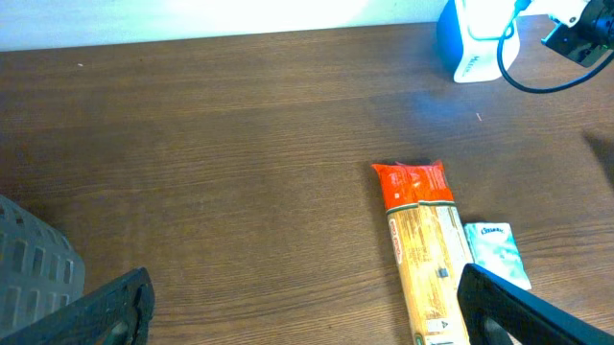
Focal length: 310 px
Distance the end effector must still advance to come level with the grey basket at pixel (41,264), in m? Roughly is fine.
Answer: Roughly 0.13 m ahead of the tips.
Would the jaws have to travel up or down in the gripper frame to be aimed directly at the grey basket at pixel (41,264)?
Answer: To aim directly at the grey basket at pixel (41,264), the end effector must shift, in its own frame, down.
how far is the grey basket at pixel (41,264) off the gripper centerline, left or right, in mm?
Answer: Roughly 223 mm to the left for the grey basket at pixel (41,264).
